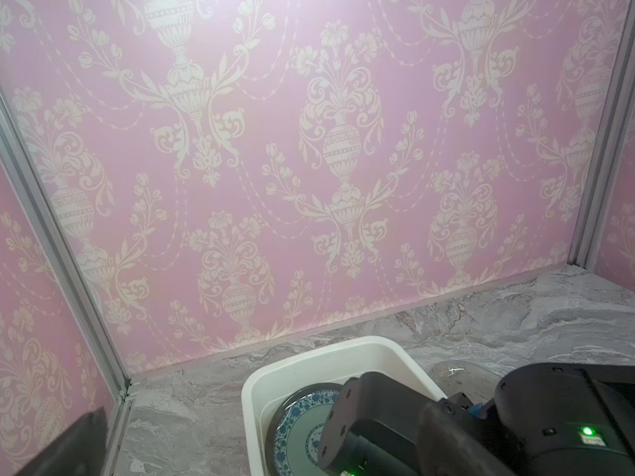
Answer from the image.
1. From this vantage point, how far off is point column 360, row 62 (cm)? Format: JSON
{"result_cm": 63.7}
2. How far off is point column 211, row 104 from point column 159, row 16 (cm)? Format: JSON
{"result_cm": 15.2}
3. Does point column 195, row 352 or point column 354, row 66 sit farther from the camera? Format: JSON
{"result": "point column 195, row 352"}
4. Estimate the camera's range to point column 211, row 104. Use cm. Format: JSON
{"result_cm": 57.7}
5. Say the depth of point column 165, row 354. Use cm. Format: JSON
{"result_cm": 72.7}
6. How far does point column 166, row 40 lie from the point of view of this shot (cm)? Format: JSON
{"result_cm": 52.1}
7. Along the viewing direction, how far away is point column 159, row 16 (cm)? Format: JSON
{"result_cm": 50.7}
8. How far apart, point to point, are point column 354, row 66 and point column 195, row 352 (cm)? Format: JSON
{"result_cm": 68.6}
